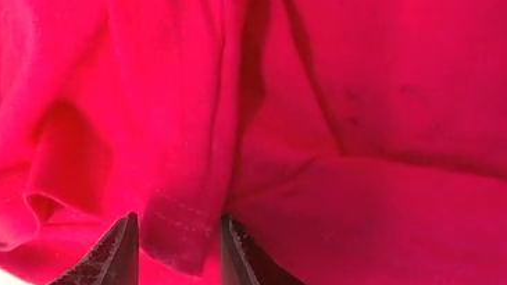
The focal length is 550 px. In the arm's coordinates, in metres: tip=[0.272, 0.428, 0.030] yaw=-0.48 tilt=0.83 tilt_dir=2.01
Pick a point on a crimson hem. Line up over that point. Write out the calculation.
Crimson hem: at (185, 223)
Spot straight below the gripper: (178, 230)
Offset right in the picture ≈ 0.005 m
Offset up in the picture ≈ 0.005 m
Picture right, in the arm's axes = (cos(yaw), sin(yaw)) = (cos(-0.48), sin(-0.48)) = (0.887, -0.462)
Picture up, in the arm's axes = (-sin(yaw), cos(yaw)) = (0.462, 0.887)
Move = offset right * picture right + offset up * picture up = 0.005 * (0.887, -0.462) + 0.005 * (0.462, 0.887) = (0.007, 0.002) m
Goal = tip + move = (0.272, 0.428) + (0.007, 0.002) = (0.279, 0.430) m
Distance to move = sqrt(0.007^2 + 0.002^2) = 0.007 m
Lined up before the move (within 0.02 m)? 0.007 < 0.02, so yes
